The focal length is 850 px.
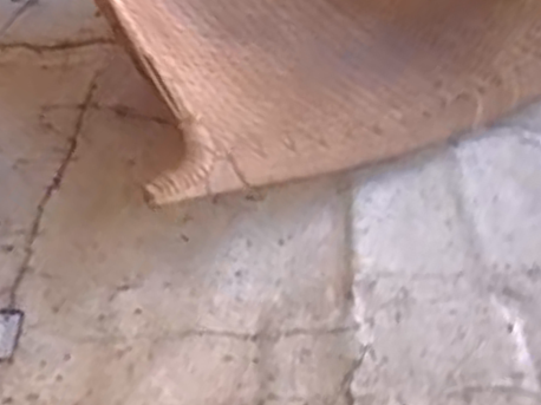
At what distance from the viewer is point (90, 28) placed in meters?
1.175

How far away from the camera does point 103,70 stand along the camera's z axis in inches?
42.25

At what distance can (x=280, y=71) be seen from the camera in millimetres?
1013

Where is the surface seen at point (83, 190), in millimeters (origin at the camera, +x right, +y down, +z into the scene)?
(-199, -14, 925)

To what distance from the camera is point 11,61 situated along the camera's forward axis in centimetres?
112.4

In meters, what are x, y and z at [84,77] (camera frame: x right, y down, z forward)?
(-0.234, -0.159, 1.080)

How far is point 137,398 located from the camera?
0.722 m

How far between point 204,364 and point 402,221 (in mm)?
246

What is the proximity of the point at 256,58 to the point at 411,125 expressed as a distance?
0.223 meters

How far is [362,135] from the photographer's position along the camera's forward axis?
0.909 m

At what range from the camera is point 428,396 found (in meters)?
0.701

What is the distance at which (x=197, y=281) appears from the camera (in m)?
0.815

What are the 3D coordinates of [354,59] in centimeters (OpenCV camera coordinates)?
(10.7, -18.0, 105.5)

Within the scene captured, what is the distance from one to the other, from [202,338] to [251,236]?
0.135 metres

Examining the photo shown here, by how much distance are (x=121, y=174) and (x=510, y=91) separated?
449mm

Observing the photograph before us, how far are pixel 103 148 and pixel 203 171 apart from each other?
0.207 metres

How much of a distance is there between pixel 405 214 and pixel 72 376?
35.0 centimetres

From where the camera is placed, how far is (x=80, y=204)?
0.910 metres
